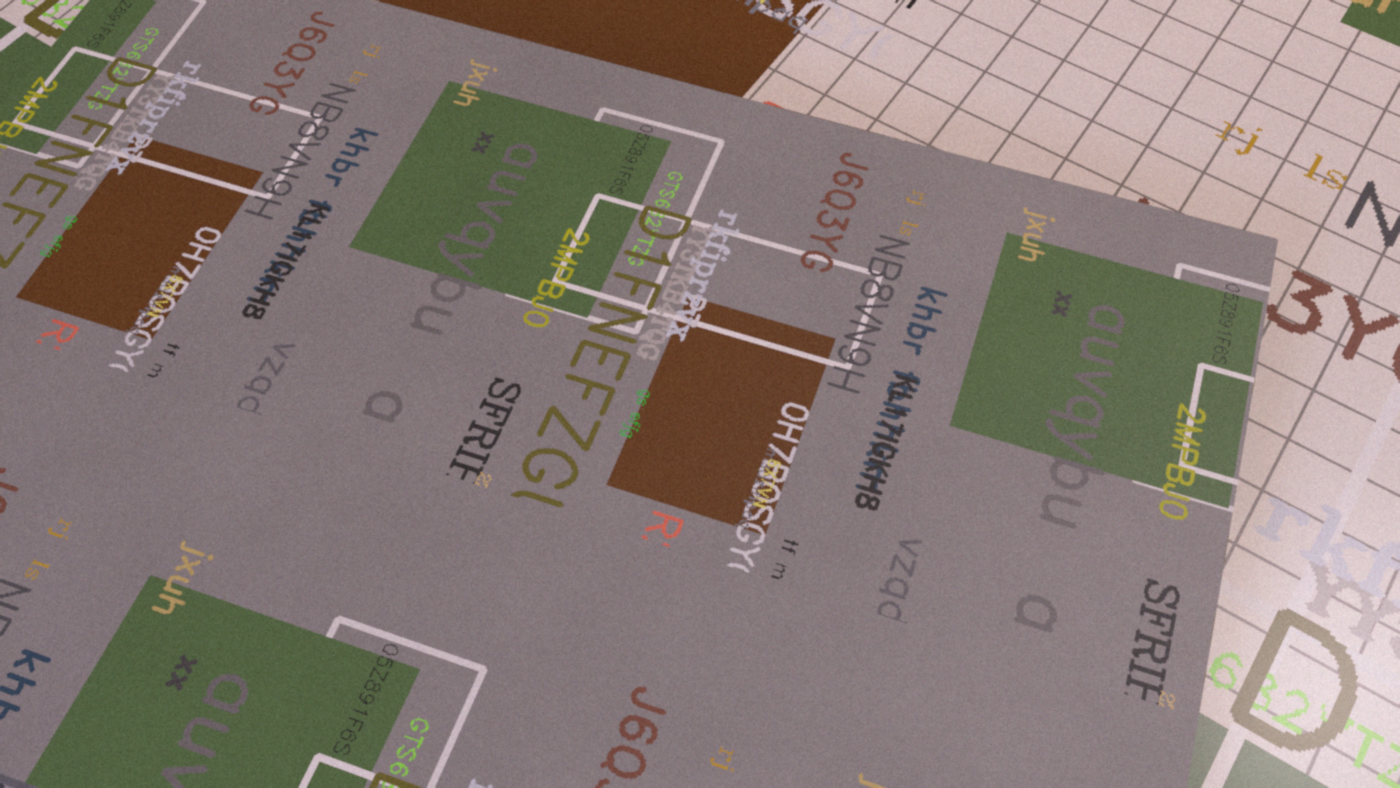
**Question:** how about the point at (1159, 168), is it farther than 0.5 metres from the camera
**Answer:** No

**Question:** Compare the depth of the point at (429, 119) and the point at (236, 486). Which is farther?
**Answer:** point at (429, 119)

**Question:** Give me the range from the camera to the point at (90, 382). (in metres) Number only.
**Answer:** 0.21

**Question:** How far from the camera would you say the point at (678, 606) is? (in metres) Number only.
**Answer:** 0.20

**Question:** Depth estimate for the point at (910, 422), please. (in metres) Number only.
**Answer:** 0.21

